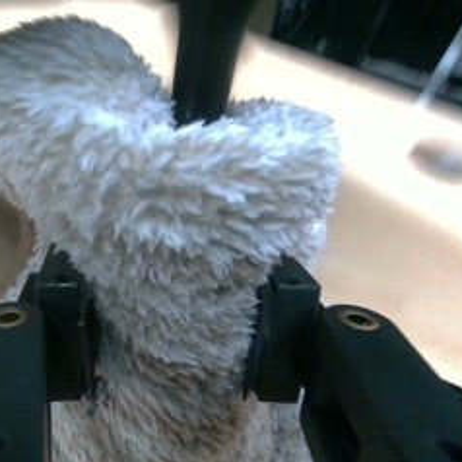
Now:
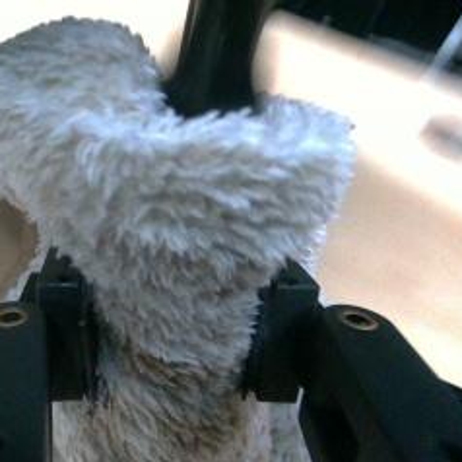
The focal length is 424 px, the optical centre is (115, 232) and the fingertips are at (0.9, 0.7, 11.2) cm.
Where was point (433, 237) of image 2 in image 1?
[425, 255]
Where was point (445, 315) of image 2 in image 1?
[436, 330]
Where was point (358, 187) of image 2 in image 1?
[348, 207]
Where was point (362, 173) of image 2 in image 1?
[351, 192]
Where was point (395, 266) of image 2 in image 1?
[387, 284]
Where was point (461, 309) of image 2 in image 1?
[451, 325]
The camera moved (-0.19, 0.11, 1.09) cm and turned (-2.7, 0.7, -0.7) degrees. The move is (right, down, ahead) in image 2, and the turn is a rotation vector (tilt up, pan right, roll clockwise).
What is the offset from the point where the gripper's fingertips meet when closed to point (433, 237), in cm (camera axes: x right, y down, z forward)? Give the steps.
In image 1: (425, 255)
Lens distortion: small
Corrected for the turn = (425, 255) rotated by (2.7, -0.7, 0.7) degrees = (416, 239)
Shift in x = 416 − 433 = -17 px
Pixels from centre = 416 − 115 = 301 px
Depth = (focal length × move right − pixels from centre × move ahead) ÷ shift = (424 × (-0.19) − 301 × 1.09) ÷ (-17) = (-80.56 − 328.09) ÷ (-17) = -408.65 ÷ (-17) = 24.0 cm
Right of the camera ≈ 18.2 cm
Down from the camera ≈ 0.3 cm
From the fingertips = (right, down, depth) − fingertips = (18.2, 0.3, 24.0) − (0.9, 0.7, 11.2) = (17.3, -0.4, 12.8) cm
Between the fingers? no
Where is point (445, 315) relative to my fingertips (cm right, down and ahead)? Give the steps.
In image 1: (436, 330)
Lens distortion: small
Corrected for the turn = (436, 330) rotated by (2.7, -0.7, 0.7) degrees = (424, 312)
Shift in x = 424 − 445 = -21 px
Pixels from centre = 424 − 115 = 309 px
Depth = (focal length × move right − pixels from centre × move ahead) ÷ shift = (424 × (-0.19) − 309 × 1.09) ÷ (-21) = (-80.56 − 336.81) ÷ (-21) = -417.37 ÷ (-21) = 19.9 cm
Right of the camera ≈ 15.7 cm
Down from the camera ≈ 4.0 cm
From the fingertips = (right, down, depth) − fingertips = (15.7, 4.0, 19.9) − (0.9, 0.7, 11.2) = (14.8, 3.3, 8.7) cm
Between the fingers? no
